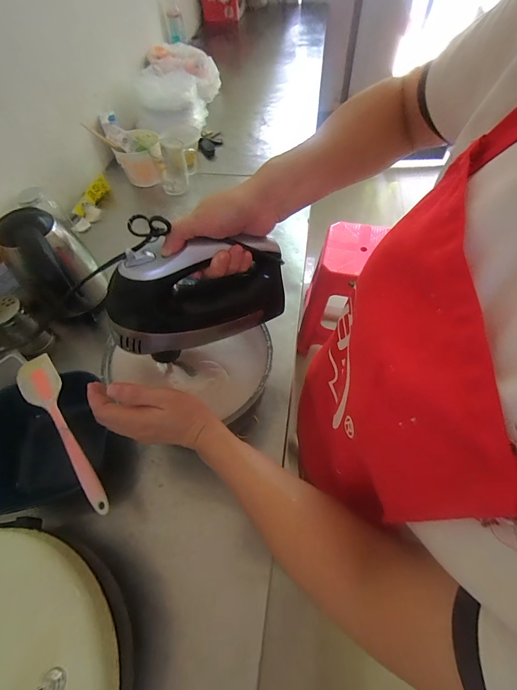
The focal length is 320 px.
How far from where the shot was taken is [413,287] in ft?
0.664

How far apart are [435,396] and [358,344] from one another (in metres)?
0.084

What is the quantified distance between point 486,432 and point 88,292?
66.1 centimetres

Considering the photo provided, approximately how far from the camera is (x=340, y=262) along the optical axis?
1127 mm

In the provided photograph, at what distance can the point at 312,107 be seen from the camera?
1697mm

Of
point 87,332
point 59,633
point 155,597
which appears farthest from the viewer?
point 87,332

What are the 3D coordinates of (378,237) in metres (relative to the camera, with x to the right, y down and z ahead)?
(0.449, -0.402, 1.187)

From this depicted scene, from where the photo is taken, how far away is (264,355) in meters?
0.446

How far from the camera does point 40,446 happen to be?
0.507 metres

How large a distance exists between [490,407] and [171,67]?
1.322 m

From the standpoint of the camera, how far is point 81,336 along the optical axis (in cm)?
64.6

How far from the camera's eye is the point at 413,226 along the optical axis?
0.223 meters

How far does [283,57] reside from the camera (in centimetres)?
143.1

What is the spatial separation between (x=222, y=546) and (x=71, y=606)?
179 mm

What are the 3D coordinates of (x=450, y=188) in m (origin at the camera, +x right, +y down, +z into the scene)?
(0.122, -0.099, 0.201)

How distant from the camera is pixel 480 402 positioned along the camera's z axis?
145mm

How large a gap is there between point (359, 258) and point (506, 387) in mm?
1078

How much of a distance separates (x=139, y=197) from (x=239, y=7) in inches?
58.80

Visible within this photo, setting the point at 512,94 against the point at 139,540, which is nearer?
the point at 512,94

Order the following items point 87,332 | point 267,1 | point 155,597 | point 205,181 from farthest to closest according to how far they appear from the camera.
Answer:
point 267,1 > point 205,181 > point 87,332 > point 155,597

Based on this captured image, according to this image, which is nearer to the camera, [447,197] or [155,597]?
[447,197]

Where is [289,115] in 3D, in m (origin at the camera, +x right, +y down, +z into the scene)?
(0.160, -1.195, 1.652)

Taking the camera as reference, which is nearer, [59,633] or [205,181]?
[59,633]
